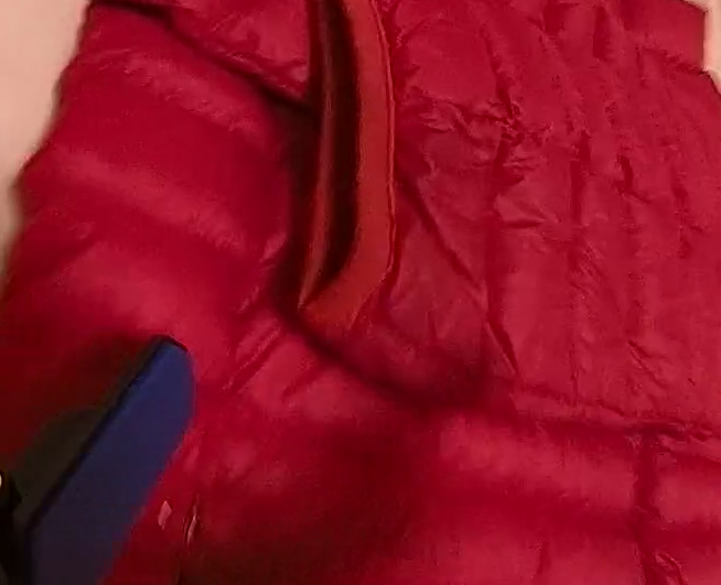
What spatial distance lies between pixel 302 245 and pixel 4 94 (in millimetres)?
83

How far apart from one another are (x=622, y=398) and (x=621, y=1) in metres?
0.26

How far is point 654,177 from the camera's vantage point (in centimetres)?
25.4

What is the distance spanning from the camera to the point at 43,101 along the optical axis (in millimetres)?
152

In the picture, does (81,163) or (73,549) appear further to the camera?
(81,163)

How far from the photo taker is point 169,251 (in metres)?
0.14

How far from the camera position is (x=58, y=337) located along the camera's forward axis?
124 mm

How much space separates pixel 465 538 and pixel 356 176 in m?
0.10

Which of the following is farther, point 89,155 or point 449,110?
point 449,110

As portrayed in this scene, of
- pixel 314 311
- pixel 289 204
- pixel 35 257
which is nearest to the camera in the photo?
pixel 35 257

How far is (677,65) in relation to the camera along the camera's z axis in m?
0.37

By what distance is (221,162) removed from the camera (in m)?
0.16

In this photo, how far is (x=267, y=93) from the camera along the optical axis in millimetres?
172

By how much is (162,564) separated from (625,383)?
0.16 meters

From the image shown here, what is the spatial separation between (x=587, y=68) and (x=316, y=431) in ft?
0.61

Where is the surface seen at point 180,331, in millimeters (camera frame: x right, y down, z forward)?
(-38, 9, 141)

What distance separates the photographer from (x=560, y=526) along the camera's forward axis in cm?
19.3

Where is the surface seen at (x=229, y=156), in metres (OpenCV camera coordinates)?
(-0.032, -0.032, 0.160)

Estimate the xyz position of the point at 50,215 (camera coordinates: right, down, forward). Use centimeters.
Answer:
(-6.4, -1.3, 13.0)

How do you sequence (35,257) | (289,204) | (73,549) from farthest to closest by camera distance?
(289,204) > (35,257) > (73,549)

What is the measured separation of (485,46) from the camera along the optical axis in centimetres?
19.2

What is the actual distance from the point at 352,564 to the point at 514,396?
7.0 centimetres

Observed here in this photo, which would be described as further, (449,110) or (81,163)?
(449,110)
